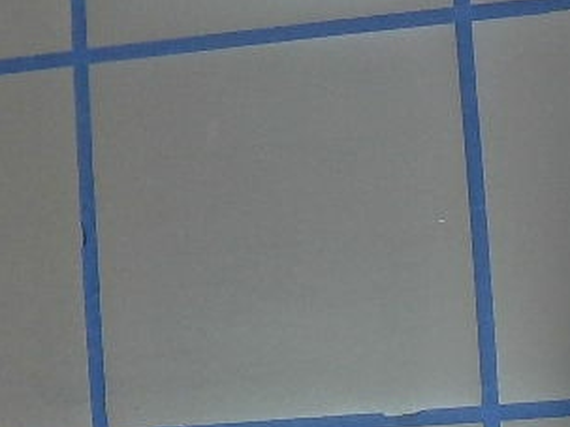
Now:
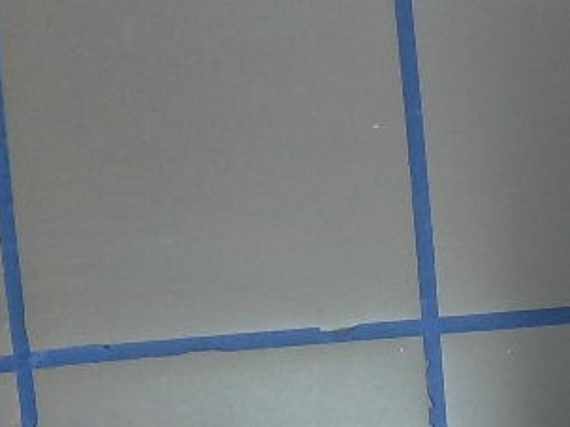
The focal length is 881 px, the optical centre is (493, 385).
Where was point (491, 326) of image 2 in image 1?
[550, 414]
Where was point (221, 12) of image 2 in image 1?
[298, 115]
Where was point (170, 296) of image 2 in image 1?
[242, 381]
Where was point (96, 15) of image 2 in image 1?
[183, 119]
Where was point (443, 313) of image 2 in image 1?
[503, 400]
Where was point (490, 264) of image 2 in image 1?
[549, 353]
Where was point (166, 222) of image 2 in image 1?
[241, 311]
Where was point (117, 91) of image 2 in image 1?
[199, 188]
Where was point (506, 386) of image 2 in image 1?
out of view
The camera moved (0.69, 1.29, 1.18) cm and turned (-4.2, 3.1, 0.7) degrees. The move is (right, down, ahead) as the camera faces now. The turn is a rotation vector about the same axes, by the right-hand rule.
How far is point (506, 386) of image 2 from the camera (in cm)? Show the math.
In image 1: out of view, so can't triangulate
Depth ≈ 50.0 cm
